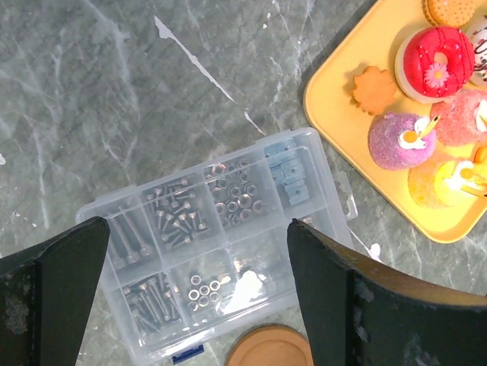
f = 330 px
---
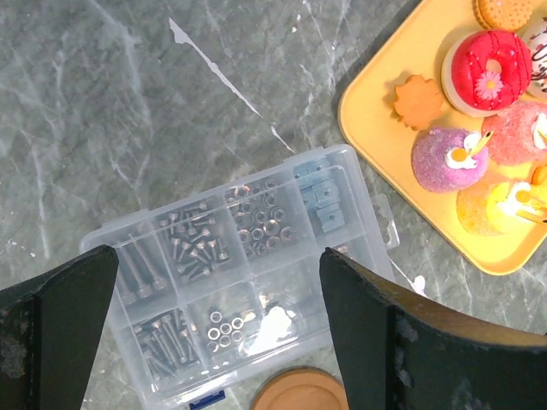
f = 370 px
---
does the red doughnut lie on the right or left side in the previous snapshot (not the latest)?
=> right
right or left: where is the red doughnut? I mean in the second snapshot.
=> right
